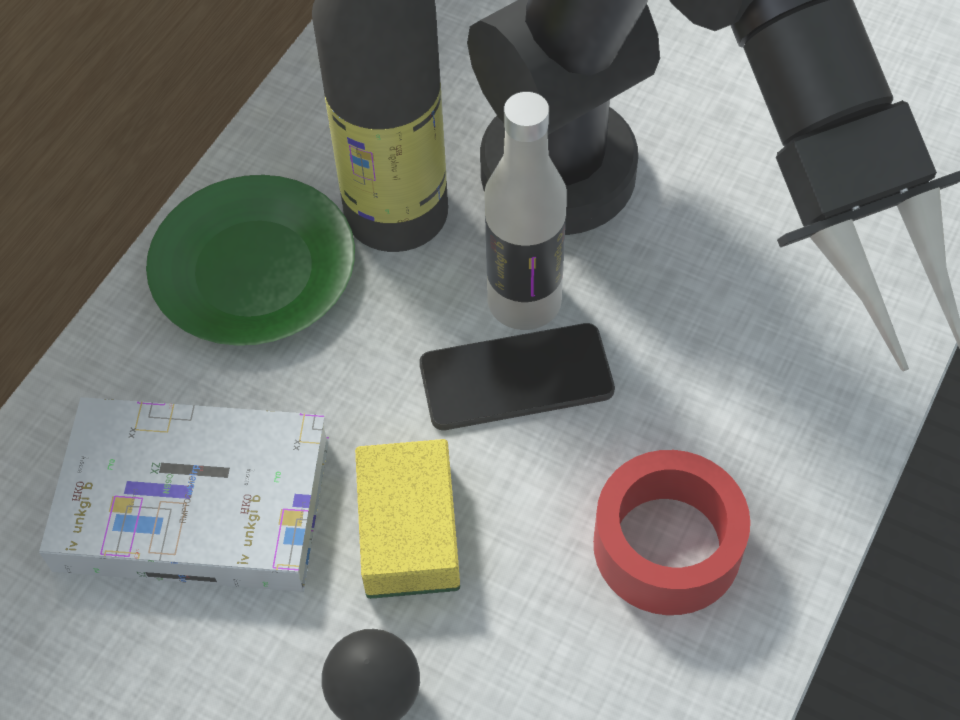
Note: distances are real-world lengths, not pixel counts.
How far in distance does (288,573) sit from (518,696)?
182 mm

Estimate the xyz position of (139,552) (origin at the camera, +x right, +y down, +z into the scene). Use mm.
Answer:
(-241, 137, 1060)

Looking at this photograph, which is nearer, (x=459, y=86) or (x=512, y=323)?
(x=512, y=323)

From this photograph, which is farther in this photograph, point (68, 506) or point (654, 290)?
point (654, 290)

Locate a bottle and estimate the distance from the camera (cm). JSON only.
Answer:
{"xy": [525, 221], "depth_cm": 107.2}

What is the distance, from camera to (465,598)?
3.524ft

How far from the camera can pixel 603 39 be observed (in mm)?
1048

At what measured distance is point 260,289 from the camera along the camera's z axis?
1.213 meters

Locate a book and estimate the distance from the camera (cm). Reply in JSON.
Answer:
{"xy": [187, 494], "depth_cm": 108.3}

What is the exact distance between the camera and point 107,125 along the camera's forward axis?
1.557 metres

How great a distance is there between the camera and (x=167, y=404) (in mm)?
1123

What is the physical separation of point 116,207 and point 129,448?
1.966ft

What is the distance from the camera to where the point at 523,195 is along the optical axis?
3.471 feet

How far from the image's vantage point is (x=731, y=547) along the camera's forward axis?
3.407ft

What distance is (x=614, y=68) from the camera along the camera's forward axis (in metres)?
1.114

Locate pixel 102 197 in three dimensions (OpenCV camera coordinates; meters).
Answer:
(-0.405, -0.174, 1.605)

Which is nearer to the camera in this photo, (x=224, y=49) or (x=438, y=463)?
(x=438, y=463)

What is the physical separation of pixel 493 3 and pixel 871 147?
546 mm

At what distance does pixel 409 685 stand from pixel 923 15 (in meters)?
0.788
